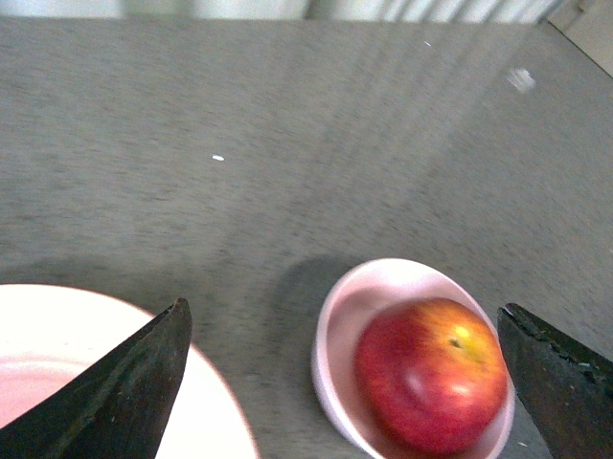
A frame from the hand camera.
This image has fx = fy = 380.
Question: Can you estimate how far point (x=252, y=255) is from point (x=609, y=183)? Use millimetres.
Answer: 469 millimetres

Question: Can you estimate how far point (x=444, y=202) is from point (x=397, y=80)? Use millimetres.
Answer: 174 millimetres

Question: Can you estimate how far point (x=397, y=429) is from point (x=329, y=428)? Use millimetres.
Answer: 37 millimetres

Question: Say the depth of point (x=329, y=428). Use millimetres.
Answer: 209 millimetres

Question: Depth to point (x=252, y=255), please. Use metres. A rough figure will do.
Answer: 0.26 metres

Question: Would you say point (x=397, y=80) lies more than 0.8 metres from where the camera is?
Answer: No

